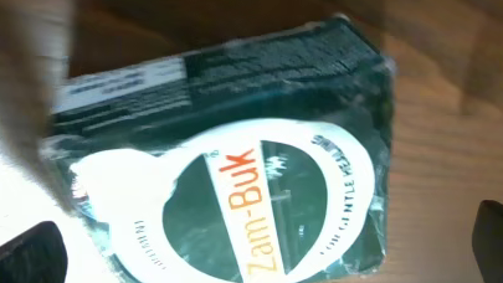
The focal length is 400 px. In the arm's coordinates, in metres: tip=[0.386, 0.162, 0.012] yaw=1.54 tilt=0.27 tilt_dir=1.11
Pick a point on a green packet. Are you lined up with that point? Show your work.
Green packet: pixel (215, 149)
Spot straight below the gripper: (256, 246)
Gap right in the image ≈ -0.009 m
Gap up in the image ≈ 0.034 m
Image right, in the arm's axes = (cos(yaw), sin(yaw)) = (cos(1.54), sin(1.54)) = (0.031, 1.000)
Image up, in the arm's axes = (-sin(yaw), cos(yaw)) = (-1.000, 0.031)
Move = gap right · image right + gap up · image up = -0.009 · (0.031, 1.000) + 0.034 · (-1.000, 0.031) = (-0.034, -0.008) m
Target = tip + move = (0.386, 0.162) + (-0.034, -0.008) = (0.352, 0.154) m
Distance to move = √((-0.034)² + (-0.008)²) = 0.035 m
Lined up (within 0.02 m)? 0.035 ≥ 0.02, so no
